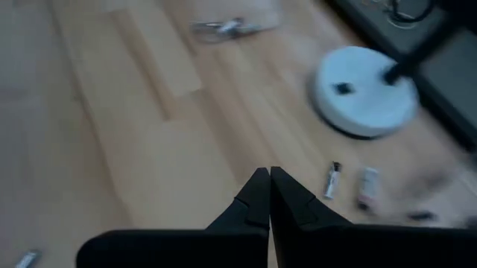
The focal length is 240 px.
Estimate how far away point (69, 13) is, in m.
0.334
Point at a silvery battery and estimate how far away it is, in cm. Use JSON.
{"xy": [368, 187], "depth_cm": 26.6}
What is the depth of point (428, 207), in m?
0.267
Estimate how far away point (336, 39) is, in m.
0.368
